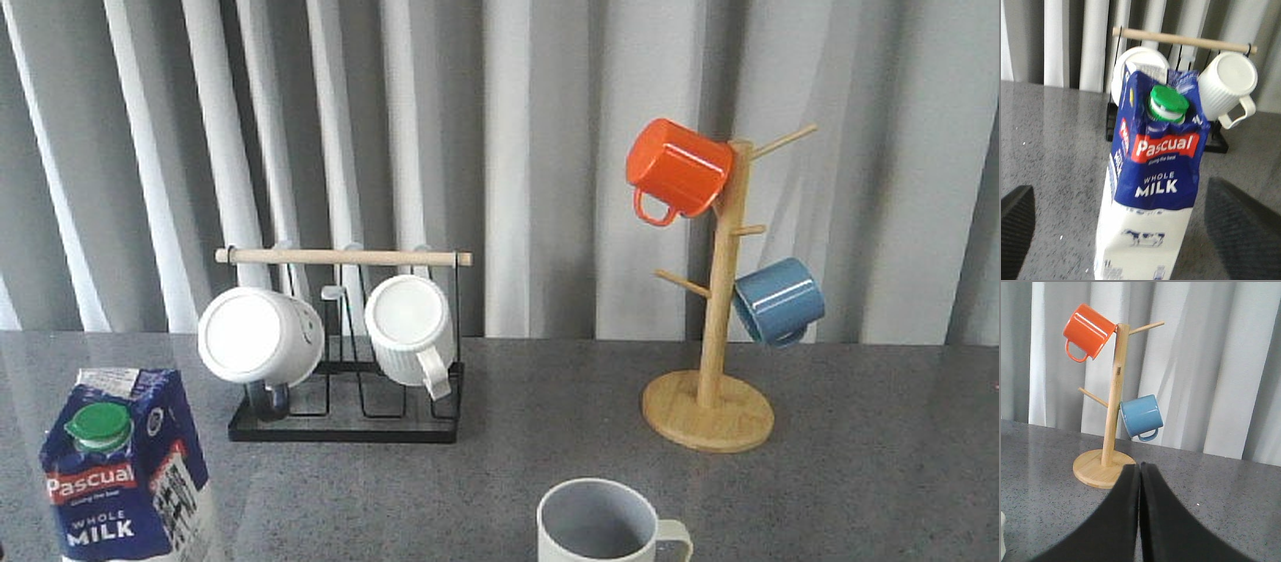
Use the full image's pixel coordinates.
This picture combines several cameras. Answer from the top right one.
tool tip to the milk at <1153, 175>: 10 centimeters
